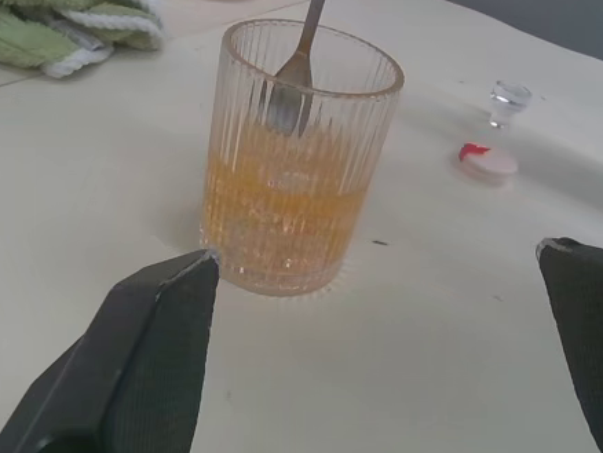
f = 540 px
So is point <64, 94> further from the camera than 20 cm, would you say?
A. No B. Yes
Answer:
B
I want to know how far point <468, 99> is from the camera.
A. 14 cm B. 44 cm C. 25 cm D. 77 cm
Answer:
B
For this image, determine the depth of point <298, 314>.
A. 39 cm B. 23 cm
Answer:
B
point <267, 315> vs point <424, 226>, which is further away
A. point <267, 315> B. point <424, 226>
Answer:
B
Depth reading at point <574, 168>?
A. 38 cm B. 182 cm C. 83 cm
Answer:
A
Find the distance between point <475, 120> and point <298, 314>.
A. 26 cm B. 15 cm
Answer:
A
